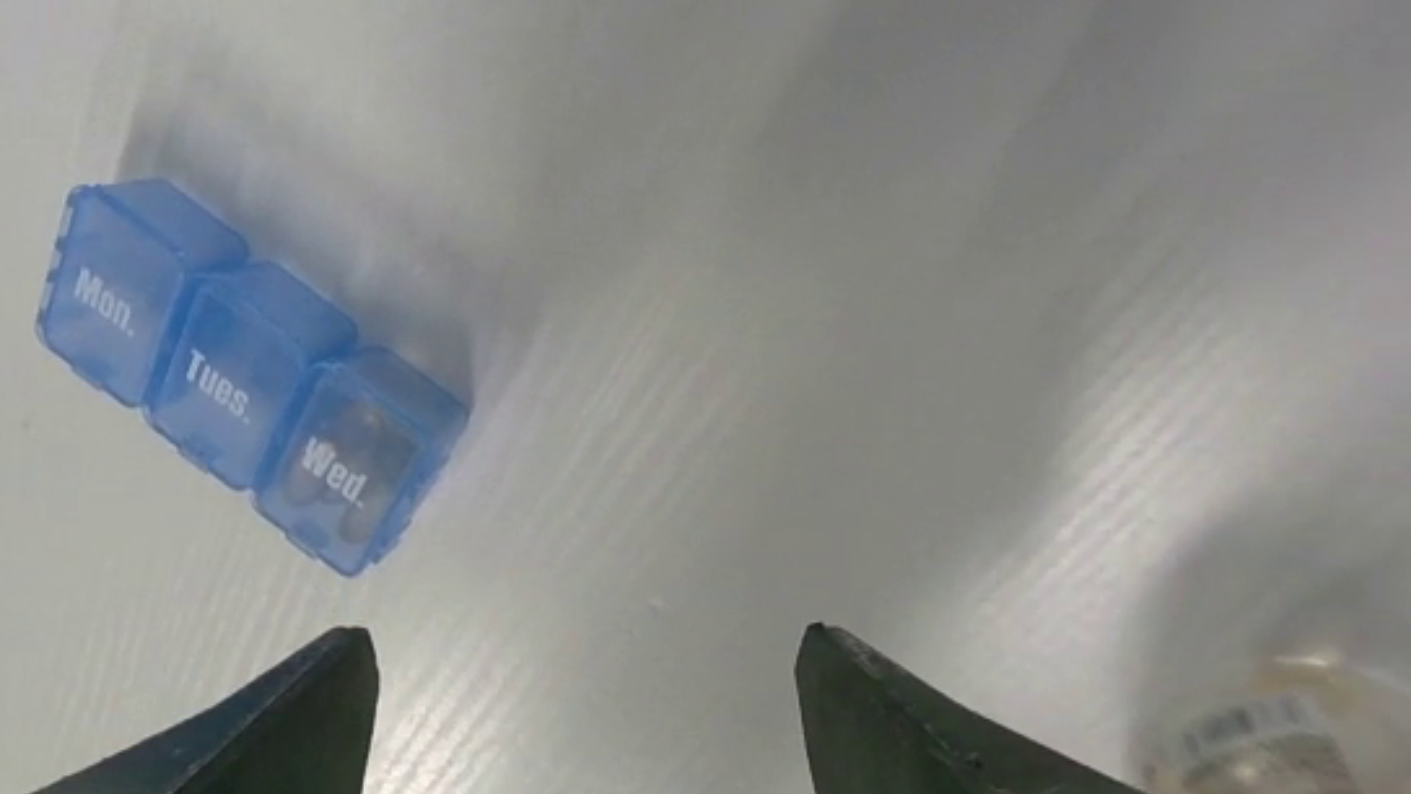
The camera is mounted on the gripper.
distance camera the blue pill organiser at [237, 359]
about 19.1 cm
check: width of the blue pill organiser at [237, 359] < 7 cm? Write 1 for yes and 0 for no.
1
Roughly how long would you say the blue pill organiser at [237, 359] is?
about 8.5 cm
